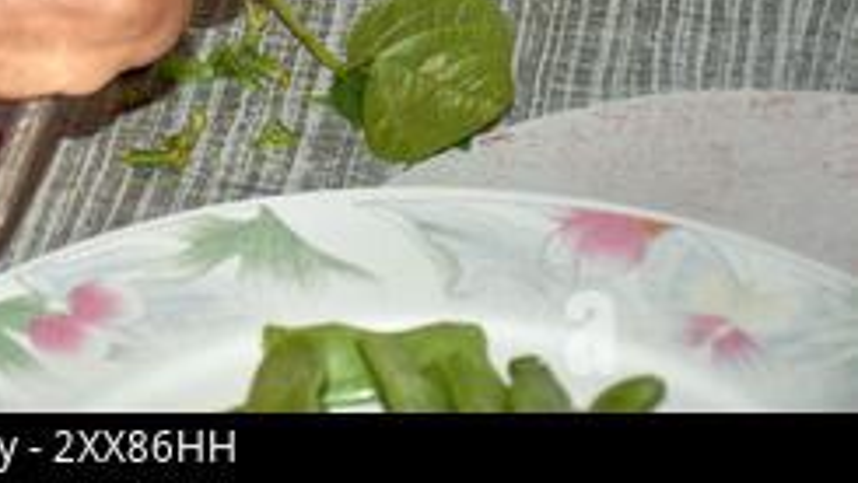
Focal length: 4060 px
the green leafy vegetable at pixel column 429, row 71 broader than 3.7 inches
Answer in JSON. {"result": false}
